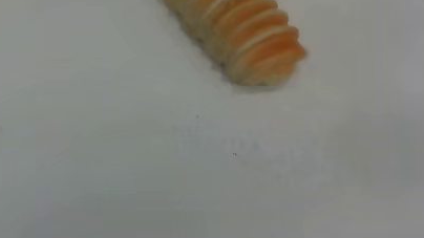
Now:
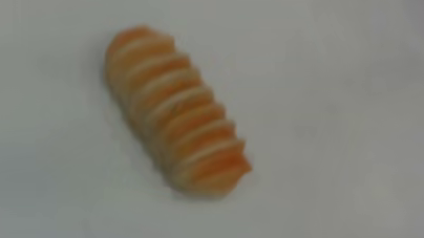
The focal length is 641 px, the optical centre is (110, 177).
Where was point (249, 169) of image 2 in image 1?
[304, 54]
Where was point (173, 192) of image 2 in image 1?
[233, 86]
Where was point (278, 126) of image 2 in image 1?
[332, 20]
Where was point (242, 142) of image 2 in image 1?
[295, 30]
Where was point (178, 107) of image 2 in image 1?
[231, 2]
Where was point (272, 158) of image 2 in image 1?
[328, 49]
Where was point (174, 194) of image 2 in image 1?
[234, 88]
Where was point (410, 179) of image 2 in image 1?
out of view
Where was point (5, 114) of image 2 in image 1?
[71, 34]
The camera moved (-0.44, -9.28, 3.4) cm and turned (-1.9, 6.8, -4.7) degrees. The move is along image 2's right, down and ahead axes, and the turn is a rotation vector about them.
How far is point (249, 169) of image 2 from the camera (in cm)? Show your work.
Match in image 1: (304, 54)
Lens distortion: small
With the camera's turn undone = (304, 54) rotated by (1.9, -6.8, 4.7) degrees = (234, 49)
Disparity in y = 49 - 169 = -120 px
Pixels from centre = 49 - 177 = -128 px
Depth = (focal length * move down - pixels from centre * move ahead) / disparity = (641 * (-9.28) - (-128) * 3.4) / (-120) = (-5948.48 - (-435.2)) / (-120) = -5513.28 / (-120) = 45.9 cm
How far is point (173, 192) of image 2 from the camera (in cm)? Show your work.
Match in image 1: (233, 86)
Lens distortion: small
With the camera's turn undone = (233, 86) rotated by (1.9, -6.8, 4.7) degrees = (164, 73)
Disparity in y = 73 - 192 = -119 px
Pixels from centre = 73 - 177 = -104 px
Depth = (focal length * move down - pixels from centre * move ahead) / disparity = (641 * (-9.28) - (-104) * 3.4) / (-119) = (-5948.48 - (-353.6)) / (-119) = -5594.88 / (-119) = 47.0 cm
